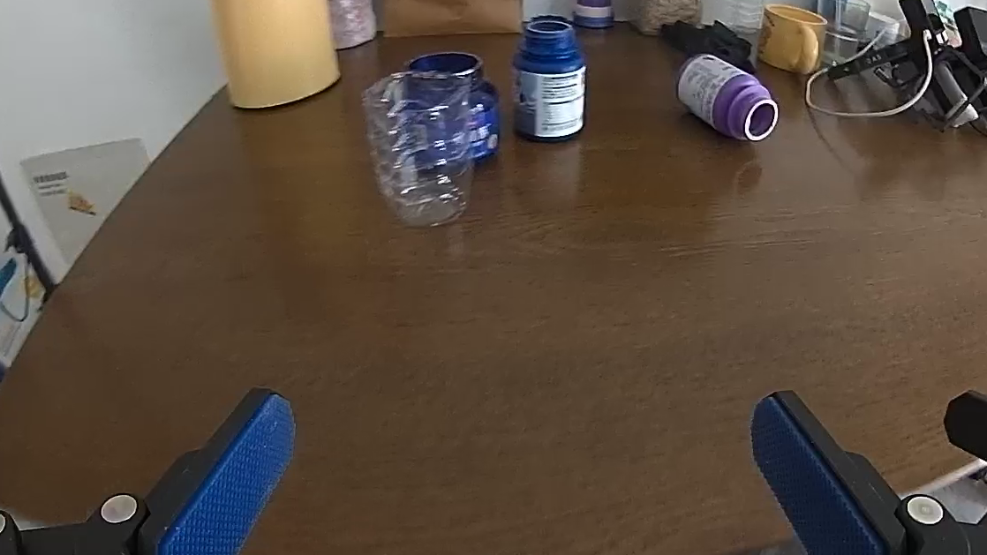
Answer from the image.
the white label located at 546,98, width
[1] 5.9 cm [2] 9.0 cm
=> [1] 5.9 cm
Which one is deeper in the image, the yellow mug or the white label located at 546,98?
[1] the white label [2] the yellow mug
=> [2] the yellow mug
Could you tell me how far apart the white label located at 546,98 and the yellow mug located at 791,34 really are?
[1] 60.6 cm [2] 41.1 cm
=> [2] 41.1 cm
